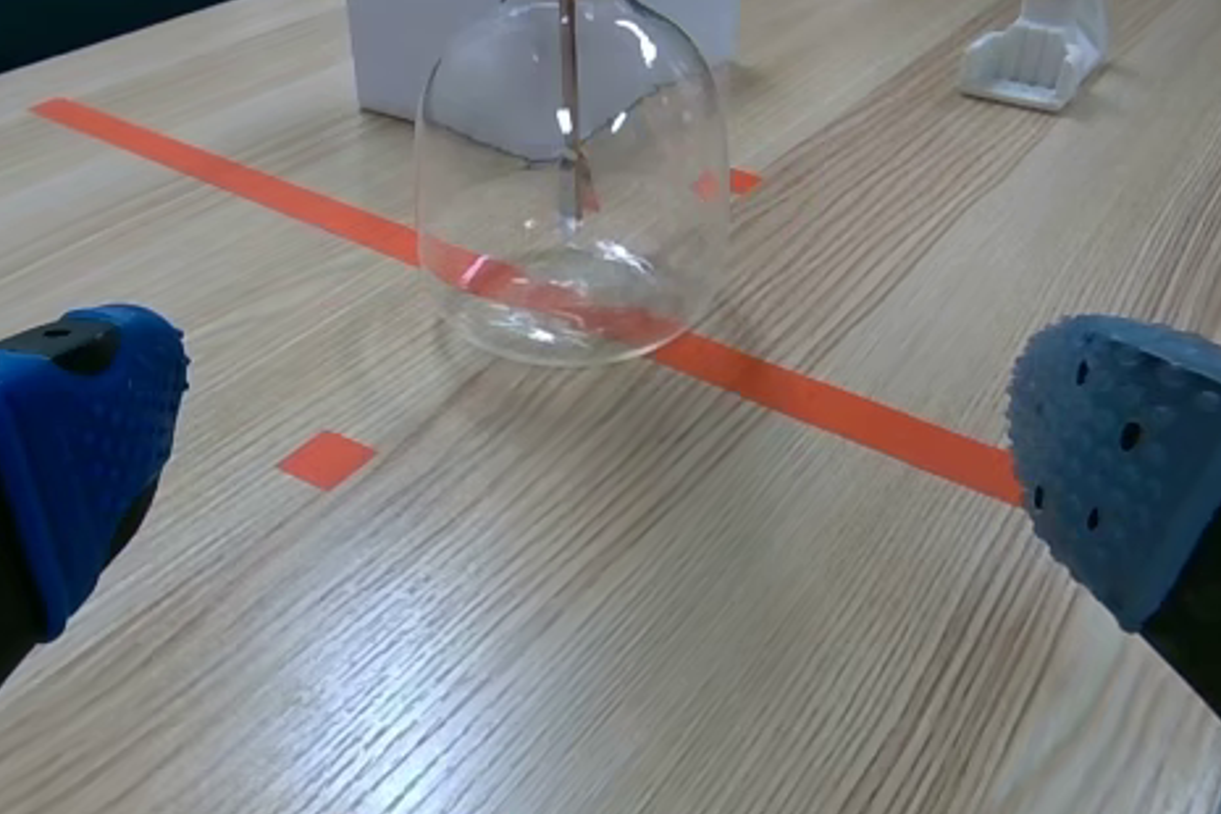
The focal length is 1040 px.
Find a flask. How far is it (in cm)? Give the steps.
Pixel: (568, 166)
Edge pixels: (434, 64), (707, 64)
Size in pixels = 707 - 434 = 273 px
Real size: about 7.5 cm
Distance from the camera = focal length * real size / size in pixels = 1040 * 7.5 / 273 = 28.6 cm
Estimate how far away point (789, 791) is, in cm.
19.3
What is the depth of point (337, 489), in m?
0.268
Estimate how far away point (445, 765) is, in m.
0.201
